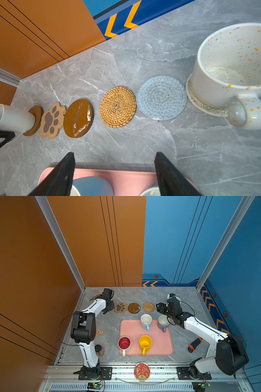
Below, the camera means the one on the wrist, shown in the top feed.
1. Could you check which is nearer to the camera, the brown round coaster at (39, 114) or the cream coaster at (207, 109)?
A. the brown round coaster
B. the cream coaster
B.
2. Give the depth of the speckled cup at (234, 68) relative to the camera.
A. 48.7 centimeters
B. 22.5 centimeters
B.
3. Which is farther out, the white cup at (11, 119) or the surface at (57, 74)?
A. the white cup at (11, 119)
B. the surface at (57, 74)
B.
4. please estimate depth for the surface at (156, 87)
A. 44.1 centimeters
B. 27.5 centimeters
B.
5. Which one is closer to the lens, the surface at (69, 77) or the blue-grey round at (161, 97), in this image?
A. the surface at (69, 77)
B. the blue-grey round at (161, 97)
B.
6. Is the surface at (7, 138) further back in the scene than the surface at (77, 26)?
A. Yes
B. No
B.
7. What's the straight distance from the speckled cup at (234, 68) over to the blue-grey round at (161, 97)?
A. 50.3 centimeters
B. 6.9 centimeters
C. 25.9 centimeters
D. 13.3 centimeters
D.
